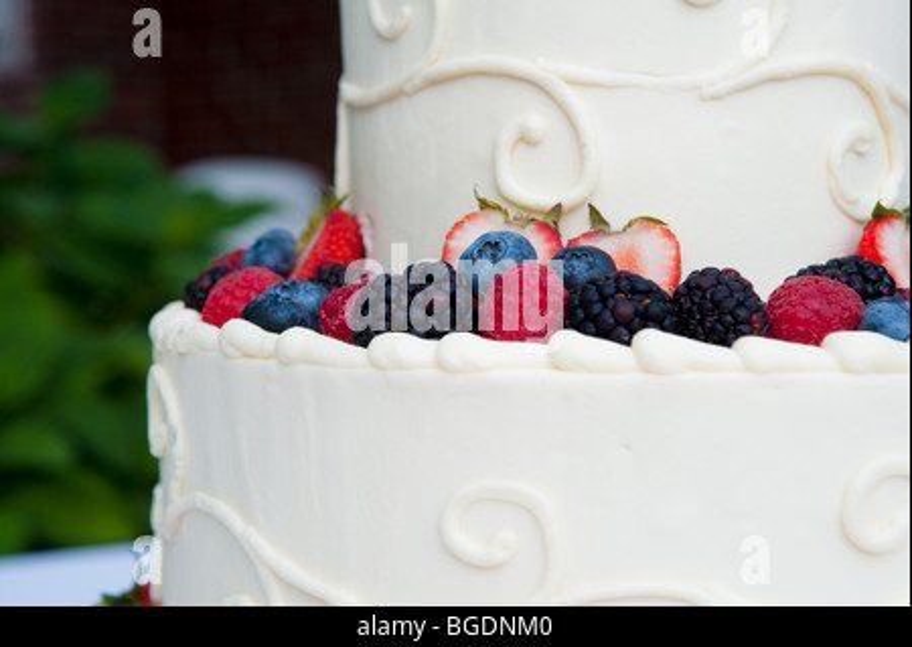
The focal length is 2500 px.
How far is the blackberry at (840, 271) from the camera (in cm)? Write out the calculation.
Opposite edges: (785, 279), (898, 292)
Real size ≈ 2.5 cm
Apparent size = √((898 − 785)² + (292 − 279)²) = 114 px
Distance from the camera = focal length × real size ÷ apparent size = 2500 × 2.5 ÷ 114 = 54.8 cm
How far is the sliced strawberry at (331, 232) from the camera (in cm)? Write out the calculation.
Opposite edges: (347, 195), (291, 279)
Real size ≈ 2.5 cm
Apparent size = √((347 − 291)² + (279 − 195)²) = 101 px
Distance from the camera = focal length × real size ÷ apparent size = 2500 × 2.5 ÷ 101 = 61.9 cm
